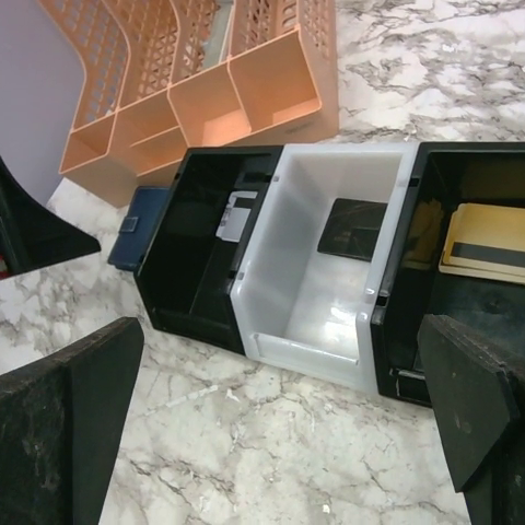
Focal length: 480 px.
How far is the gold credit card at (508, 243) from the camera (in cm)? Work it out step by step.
Real size: about 5.2 cm
Edge pixels: (504, 273), (515, 208)
Size in the image = sqrt((515 - 504)^2 + (273 - 208)^2) = 66 px
Depth = focal length * real size / size in the image = 480 * 5.2 / 66 = 37.8 cm
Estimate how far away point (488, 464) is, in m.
0.10
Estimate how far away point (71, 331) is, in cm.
57.8
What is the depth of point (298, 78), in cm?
49.1
